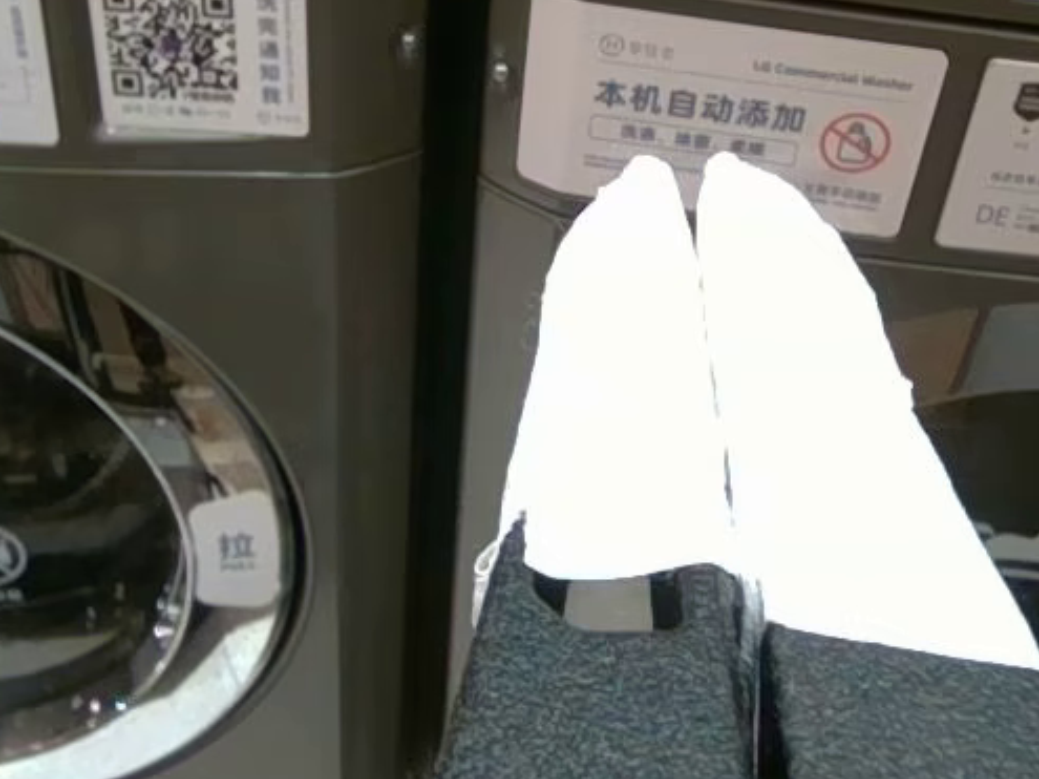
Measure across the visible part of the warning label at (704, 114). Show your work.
True size ≈ 19.5 cm
Edges: (517, 85), (925, 150)
Size in the image = √((925 - 517)² + (150 - 85)²) = 413 px
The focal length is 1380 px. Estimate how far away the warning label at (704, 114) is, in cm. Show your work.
Depth = focal length × true size / size in the image = 1380 × 19.5 / 413 = 65.2 cm
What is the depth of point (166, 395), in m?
0.782
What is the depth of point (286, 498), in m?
0.839
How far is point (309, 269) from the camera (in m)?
0.733
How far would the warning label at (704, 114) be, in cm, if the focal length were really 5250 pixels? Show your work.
Depth = focal length × true size / size in the image = 5250 × 19.5 / 413 = 247.9 cm
